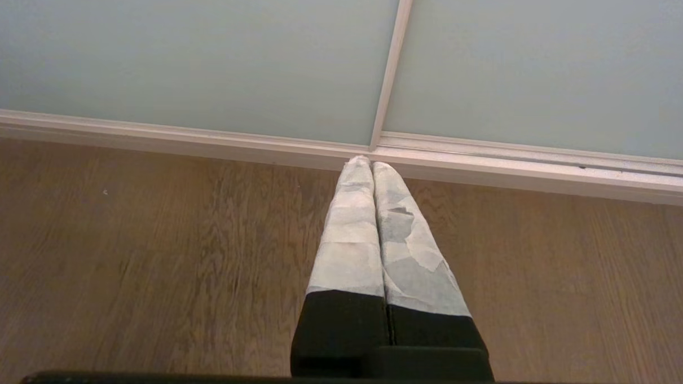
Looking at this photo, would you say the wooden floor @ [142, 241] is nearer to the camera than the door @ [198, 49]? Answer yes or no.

No.

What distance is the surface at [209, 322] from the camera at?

Approximately 64.0 centimetres.

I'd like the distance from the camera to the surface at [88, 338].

Approximately 61.7 centimetres.

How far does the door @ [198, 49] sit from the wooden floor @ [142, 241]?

Approximately 38.8 centimetres.

